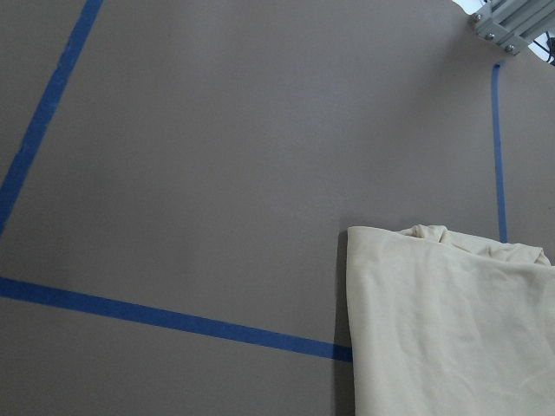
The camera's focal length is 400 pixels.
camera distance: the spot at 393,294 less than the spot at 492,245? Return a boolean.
True
